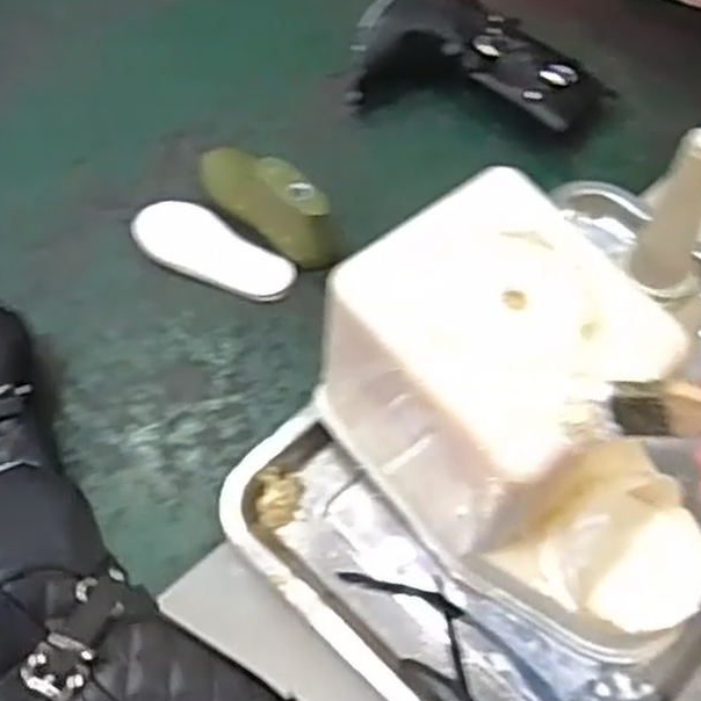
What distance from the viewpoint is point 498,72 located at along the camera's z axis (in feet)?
2.634

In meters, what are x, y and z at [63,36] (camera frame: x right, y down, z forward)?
(-0.263, -0.288, 0.869)

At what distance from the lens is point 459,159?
2.649ft

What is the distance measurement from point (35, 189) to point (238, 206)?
17.5cm

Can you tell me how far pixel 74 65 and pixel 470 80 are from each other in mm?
356

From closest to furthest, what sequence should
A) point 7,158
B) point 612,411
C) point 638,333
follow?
point 612,411
point 638,333
point 7,158

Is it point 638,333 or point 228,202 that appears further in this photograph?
point 228,202

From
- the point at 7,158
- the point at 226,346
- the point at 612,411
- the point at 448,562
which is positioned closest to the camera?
the point at 612,411

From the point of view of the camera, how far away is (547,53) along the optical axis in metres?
0.810

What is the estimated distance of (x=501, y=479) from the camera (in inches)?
17.03

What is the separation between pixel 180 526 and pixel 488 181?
31.9 centimetres

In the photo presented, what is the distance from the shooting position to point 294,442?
0.597 metres

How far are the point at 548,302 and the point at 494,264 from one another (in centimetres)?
3.3

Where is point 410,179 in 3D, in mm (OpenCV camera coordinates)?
(51, -145, 791)

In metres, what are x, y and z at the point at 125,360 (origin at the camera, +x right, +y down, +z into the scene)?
(-0.168, 0.008, 0.707)

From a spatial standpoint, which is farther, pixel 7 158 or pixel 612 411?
pixel 7 158

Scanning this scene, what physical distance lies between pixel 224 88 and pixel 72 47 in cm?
14.7

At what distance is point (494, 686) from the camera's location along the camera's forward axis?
53.5 cm

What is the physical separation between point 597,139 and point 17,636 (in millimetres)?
650

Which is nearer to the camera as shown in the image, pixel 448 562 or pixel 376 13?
pixel 448 562

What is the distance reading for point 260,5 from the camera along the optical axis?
90.4 centimetres

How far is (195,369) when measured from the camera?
70.4 cm

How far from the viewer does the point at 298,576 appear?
55.6 cm
